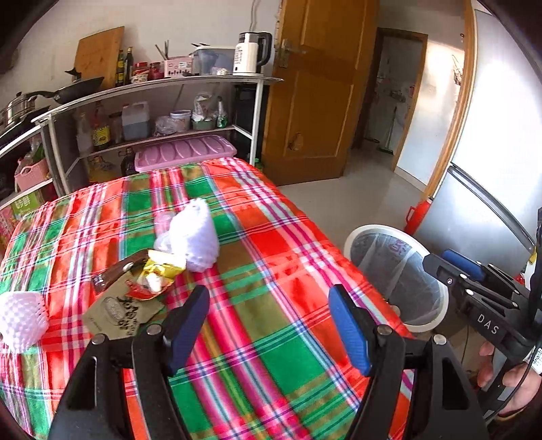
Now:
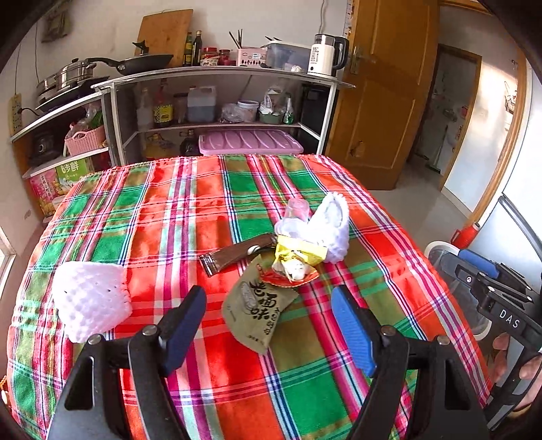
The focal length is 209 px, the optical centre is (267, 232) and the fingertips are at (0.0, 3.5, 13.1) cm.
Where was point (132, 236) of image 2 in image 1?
[52, 265]
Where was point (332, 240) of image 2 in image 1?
[186, 249]
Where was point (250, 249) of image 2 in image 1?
[125, 267]
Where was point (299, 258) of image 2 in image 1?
[157, 271]
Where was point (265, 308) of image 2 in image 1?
[127, 320]
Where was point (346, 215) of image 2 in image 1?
[202, 221]
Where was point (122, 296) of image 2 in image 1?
[36, 315]
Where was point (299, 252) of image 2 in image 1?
[161, 265]
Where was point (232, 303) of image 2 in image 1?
[97, 316]
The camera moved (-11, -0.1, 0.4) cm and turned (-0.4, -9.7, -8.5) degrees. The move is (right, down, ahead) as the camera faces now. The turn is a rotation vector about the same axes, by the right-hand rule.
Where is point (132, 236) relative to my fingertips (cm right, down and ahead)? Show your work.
In image 1: (52, 265)
Lens distortion: too large to triangulate
Depth by eye ≈ 21.4 cm
Right of the camera ≈ -16.3 cm
Down from the camera ≈ 0.4 cm
From the fingertips = (right, down, depth) - fingertips = (-16.3, 0.4, 21.4) - (0.0, 3.5, 13.1) = (-16.3, -3.1, 8.3) cm
If I closed now, would that point be between the fingertips? no
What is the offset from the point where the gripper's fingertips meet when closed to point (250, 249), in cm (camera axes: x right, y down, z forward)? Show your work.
In image 1: (125, 267)
Lens distortion: too large to triangulate
Depth by eye ≈ 21.0 cm
Right of the camera = (x - centre x) * depth / focal length = (250 - 267) * 21.0 / 209 = -1.7 cm
Down from the camera = (y - centre y) * depth / focal length = (249 - 232) * 21.0 / 209 = 1.7 cm
From the fingertips = (right, down, depth) - fingertips = (-1.7, 1.7, 21.0) - (0.0, 3.5, 13.1) = (-1.7, -1.8, 7.9) cm
If I closed now, would that point be between the fingertips? no
